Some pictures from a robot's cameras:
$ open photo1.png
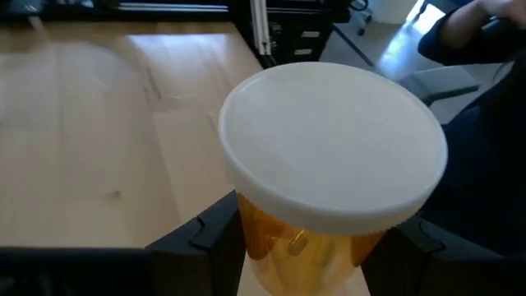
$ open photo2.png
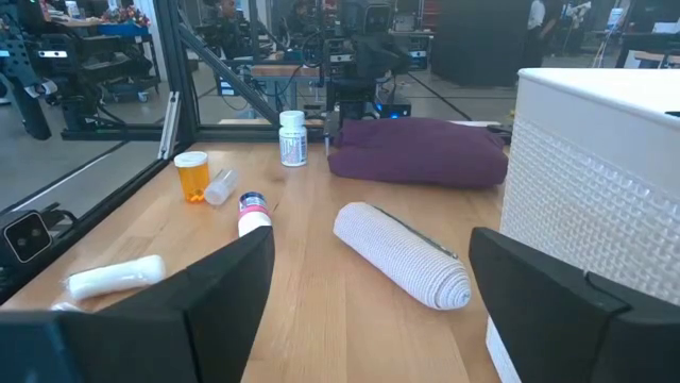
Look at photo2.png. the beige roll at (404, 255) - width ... 5.3 centimeters
